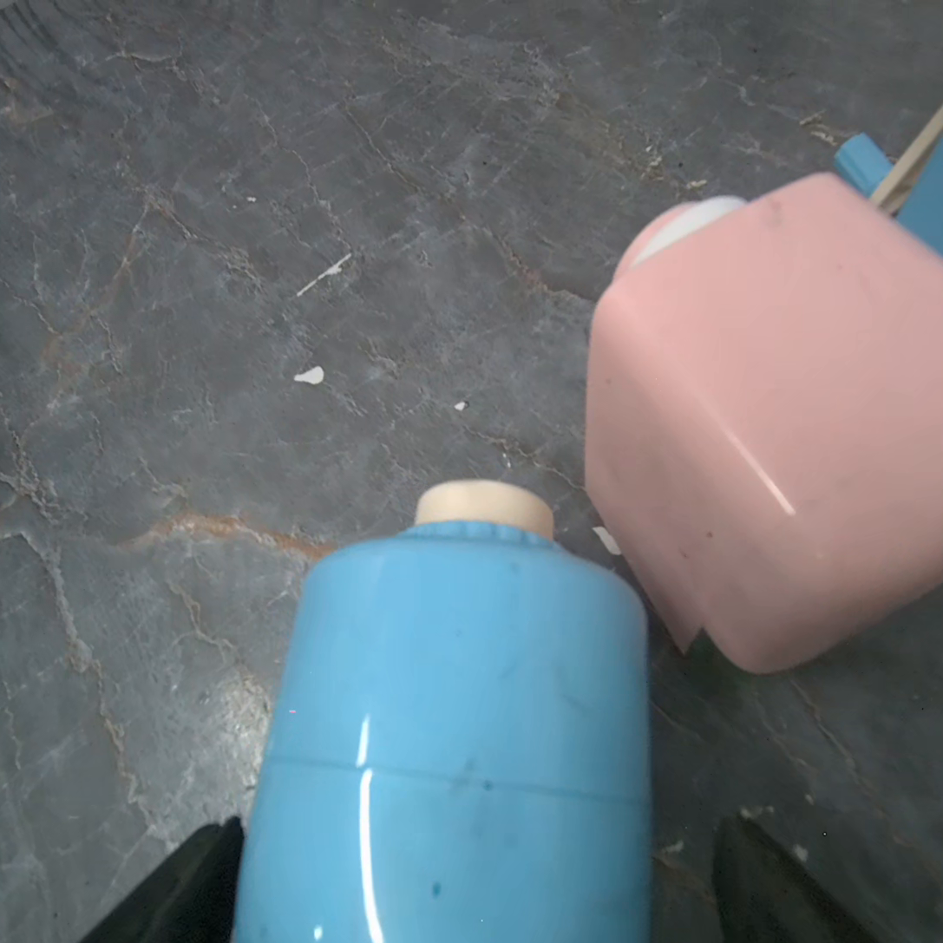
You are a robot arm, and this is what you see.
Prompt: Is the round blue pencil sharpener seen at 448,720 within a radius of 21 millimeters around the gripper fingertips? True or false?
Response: false

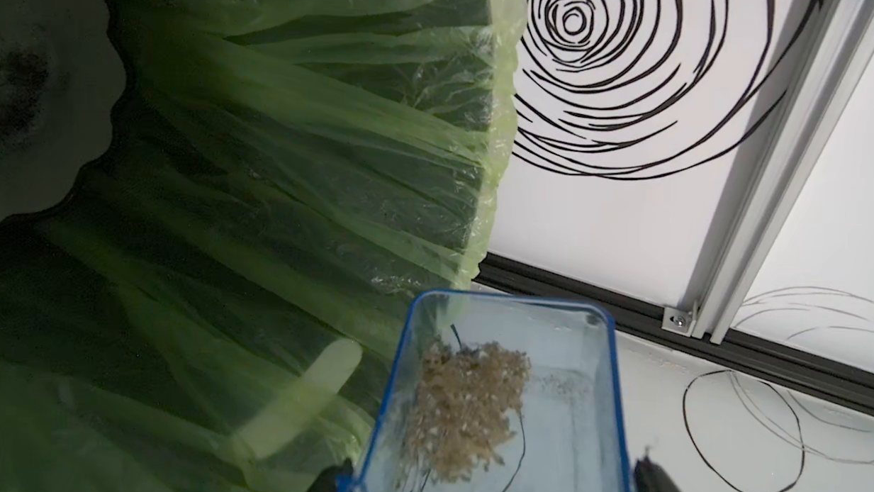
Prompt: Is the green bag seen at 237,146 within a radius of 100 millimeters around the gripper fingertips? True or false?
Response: false

